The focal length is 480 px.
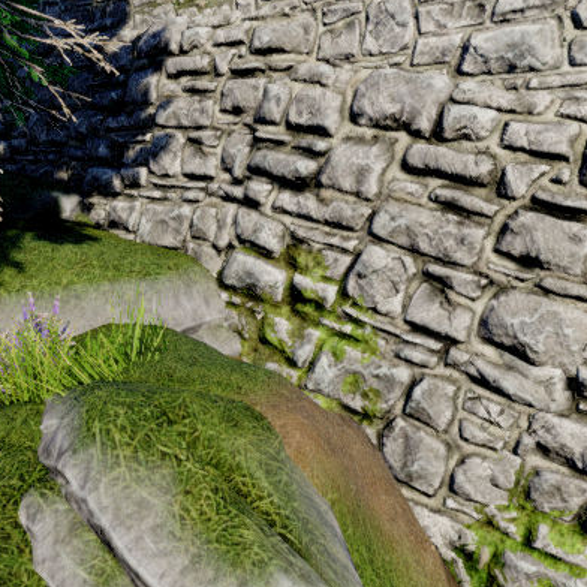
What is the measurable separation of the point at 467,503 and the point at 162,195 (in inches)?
210

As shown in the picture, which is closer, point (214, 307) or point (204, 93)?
point (214, 307)

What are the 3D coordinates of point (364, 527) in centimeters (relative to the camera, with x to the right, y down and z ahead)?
(50, 169, 333)

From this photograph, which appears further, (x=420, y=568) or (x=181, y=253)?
(x=181, y=253)

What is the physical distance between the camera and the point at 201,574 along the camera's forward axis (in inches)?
73.7

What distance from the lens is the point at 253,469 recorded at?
253 centimetres

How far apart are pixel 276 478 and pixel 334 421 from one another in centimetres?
113

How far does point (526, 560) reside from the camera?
14.2 feet

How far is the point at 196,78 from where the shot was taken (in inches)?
257

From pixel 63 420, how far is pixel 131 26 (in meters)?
7.06

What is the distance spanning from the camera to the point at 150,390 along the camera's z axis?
284 centimetres

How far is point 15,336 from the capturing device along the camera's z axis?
10.7ft

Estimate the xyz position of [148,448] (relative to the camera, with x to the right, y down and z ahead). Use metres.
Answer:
(-0.72, 0.77, 2.24)

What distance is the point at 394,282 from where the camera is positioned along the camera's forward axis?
504 centimetres

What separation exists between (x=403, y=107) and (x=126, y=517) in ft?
14.7

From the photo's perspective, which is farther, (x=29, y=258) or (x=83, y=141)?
(x=83, y=141)

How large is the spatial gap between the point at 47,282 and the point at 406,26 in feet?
15.6

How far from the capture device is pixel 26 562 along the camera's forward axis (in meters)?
1.99

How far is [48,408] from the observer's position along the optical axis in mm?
2995

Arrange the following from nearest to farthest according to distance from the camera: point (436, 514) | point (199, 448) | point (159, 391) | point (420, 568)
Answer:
1. point (199, 448)
2. point (159, 391)
3. point (420, 568)
4. point (436, 514)

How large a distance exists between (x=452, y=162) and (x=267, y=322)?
8.35ft

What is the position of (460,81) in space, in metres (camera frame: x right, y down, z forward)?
(1.60, -2.04, 5.12)

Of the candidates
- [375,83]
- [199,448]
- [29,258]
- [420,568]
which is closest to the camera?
[199,448]
